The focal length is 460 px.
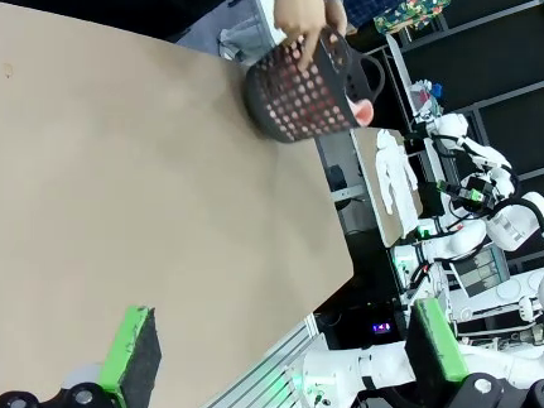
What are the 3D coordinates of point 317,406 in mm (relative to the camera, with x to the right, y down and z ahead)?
(114, 520, 1100)

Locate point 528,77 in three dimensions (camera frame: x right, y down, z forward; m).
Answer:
(2.392, -1.165, 3.713)

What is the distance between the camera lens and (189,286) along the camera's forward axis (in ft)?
2.239

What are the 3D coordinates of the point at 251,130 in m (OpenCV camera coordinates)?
(-0.044, -0.157, 0.980)

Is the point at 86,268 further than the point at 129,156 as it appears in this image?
No

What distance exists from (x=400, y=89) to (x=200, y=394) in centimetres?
397.9

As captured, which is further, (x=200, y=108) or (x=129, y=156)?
(x=200, y=108)

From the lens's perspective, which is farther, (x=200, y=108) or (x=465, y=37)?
(x=465, y=37)

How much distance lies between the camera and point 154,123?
70.5cm

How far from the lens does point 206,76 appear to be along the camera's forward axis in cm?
87.6

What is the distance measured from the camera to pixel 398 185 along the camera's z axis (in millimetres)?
2453

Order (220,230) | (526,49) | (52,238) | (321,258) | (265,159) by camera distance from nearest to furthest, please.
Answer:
(52,238), (220,230), (265,159), (321,258), (526,49)

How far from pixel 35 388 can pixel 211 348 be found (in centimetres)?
30.9

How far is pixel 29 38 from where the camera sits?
0.515 metres

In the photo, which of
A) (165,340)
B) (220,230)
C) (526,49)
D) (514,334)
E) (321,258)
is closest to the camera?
(165,340)

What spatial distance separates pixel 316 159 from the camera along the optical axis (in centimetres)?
125.8

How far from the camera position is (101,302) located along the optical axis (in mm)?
532

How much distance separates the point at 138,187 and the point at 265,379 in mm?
609

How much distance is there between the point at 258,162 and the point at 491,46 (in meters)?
3.809

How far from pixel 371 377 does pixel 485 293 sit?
217.1 cm

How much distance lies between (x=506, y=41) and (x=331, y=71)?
12.401ft

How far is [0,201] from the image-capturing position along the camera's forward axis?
17.35 inches

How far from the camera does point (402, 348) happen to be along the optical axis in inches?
42.24
